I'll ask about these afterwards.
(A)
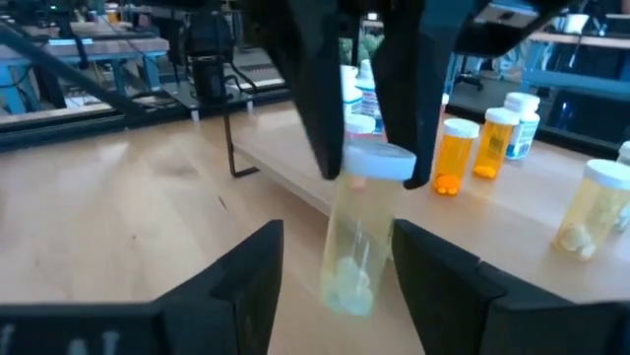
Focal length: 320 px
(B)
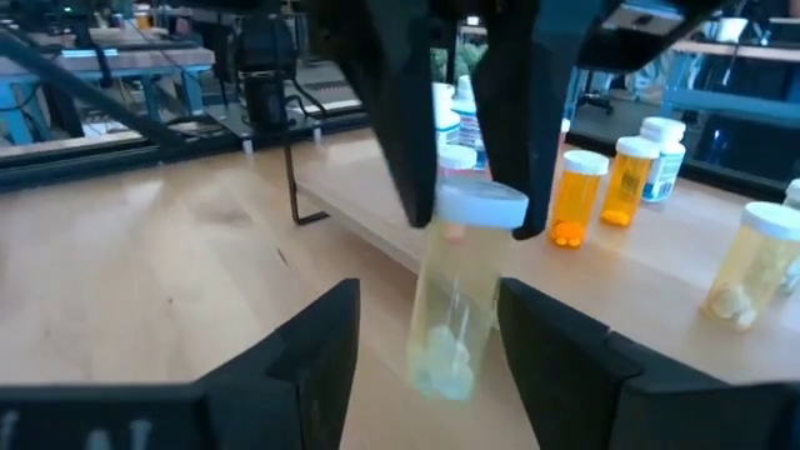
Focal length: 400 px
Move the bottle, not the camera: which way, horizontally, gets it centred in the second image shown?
left
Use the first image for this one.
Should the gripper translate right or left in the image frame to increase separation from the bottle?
left
